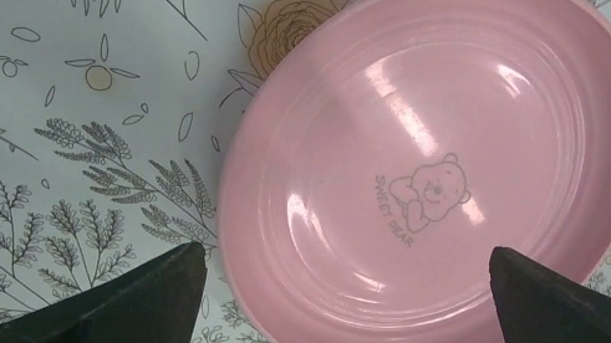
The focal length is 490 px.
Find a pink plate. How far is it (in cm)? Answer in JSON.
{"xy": [458, 118], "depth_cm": 22.0}
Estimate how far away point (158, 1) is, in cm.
17.1
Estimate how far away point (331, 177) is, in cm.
21.8
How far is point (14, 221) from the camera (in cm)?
19.3
